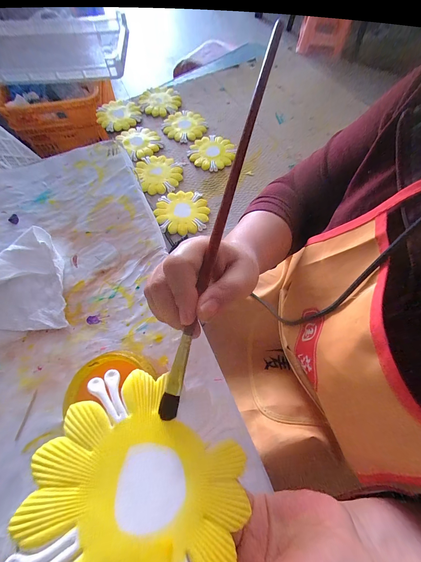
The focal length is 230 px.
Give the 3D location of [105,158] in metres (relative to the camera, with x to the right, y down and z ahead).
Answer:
(-0.194, -0.227, 0.433)

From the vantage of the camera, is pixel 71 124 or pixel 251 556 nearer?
pixel 251 556

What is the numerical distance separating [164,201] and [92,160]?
172 millimetres

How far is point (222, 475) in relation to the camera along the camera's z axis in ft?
0.495

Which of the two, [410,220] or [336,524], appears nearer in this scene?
[336,524]

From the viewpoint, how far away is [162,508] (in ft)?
0.435

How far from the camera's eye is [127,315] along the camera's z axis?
331mm

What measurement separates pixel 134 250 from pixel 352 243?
11.58 inches

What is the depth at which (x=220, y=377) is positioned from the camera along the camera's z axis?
0.978ft

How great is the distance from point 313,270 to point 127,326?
25.0 centimetres

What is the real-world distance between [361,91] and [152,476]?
3.497 ft

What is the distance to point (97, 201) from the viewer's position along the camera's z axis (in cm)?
40.2

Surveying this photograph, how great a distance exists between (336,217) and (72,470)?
29.6cm

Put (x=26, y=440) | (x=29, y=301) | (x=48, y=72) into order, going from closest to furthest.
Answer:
(x=26, y=440)
(x=29, y=301)
(x=48, y=72)

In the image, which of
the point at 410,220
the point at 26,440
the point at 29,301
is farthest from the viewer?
the point at 29,301

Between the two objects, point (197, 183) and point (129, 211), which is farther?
point (197, 183)

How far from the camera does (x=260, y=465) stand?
258 millimetres

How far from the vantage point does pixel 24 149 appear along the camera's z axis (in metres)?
0.759

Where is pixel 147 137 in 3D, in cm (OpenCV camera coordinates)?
(-17.3, -39.6, 64.5)

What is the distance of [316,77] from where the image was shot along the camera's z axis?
26.36 inches

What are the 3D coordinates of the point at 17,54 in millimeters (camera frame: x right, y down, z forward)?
(-647, -759, 785)

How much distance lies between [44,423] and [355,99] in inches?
43.52

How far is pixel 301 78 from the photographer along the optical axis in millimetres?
634
